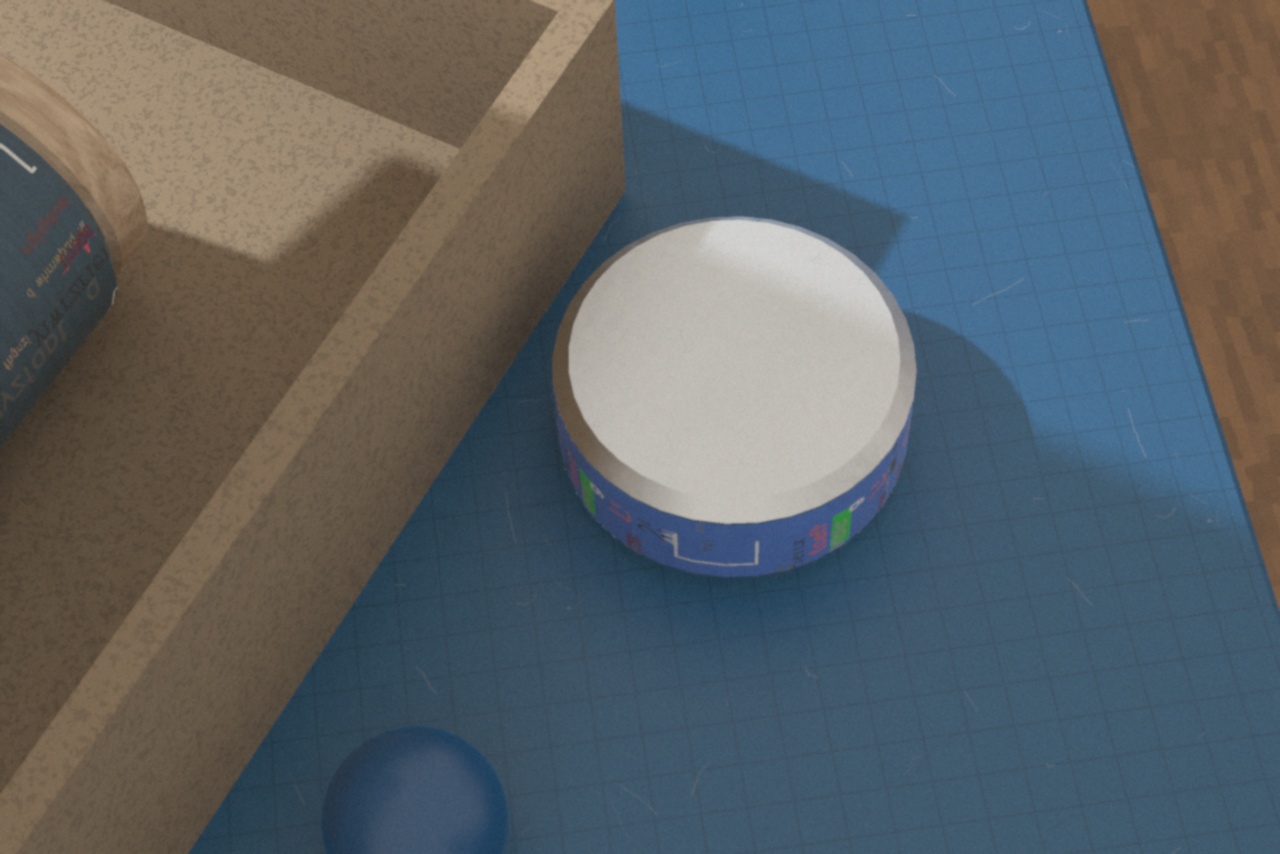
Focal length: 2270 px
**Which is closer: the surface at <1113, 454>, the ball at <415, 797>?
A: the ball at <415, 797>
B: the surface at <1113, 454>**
A

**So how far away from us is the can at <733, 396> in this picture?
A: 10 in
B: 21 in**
B

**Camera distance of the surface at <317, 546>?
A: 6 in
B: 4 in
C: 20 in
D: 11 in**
C

